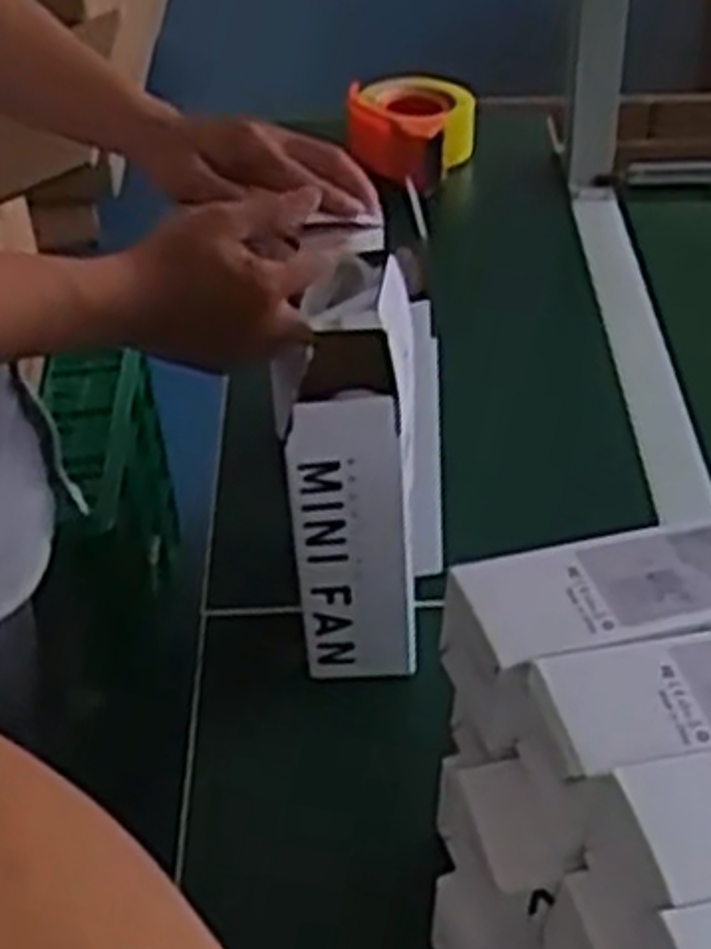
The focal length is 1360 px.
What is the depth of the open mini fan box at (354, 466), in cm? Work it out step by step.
Endpoints: (343, 257), (378, 678)
Actual size ≈ 23.9 cm
Size in pixels = sqrt((378 - 343)^2 + (678 - 257)^2) = 422 px
Depth = focal length * actual size / size in pixels = 1360 * 23.9 / 422 = 77.0 cm
